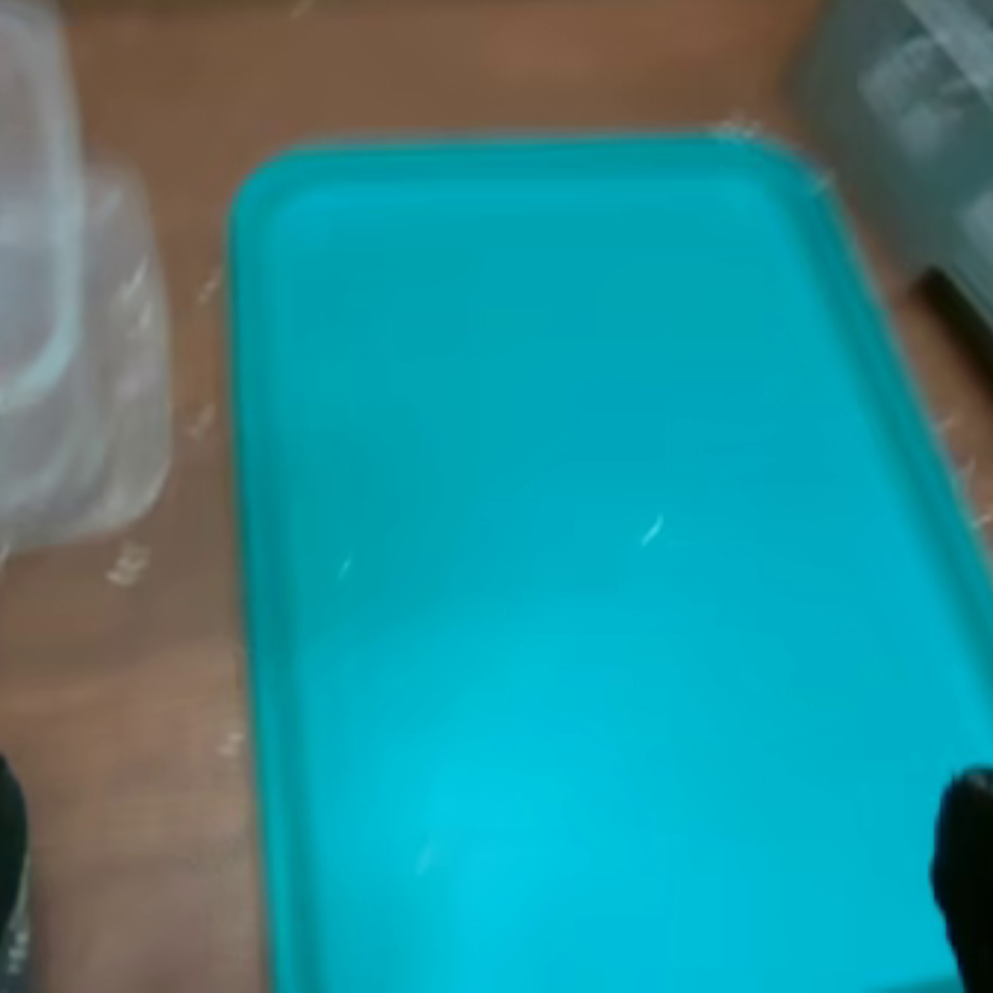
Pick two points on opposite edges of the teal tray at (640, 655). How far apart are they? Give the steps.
Physical span ≈ 30.9 cm
Edges: (244, 584), (980, 556)
Apparent span = √((980 - 244)² + (584 - 556)²) = 737 px
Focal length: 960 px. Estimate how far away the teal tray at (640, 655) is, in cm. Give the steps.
Depth = focal length × physical span / apparent span = 960 × 30.9 / 737 = 40.2 cm
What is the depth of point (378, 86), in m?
0.524
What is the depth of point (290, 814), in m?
0.334
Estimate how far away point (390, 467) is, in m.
0.406
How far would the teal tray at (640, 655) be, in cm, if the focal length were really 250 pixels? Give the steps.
Depth = focal length × physical span / apparent span = 250 × 30.9 / 737 = 10.5 cm
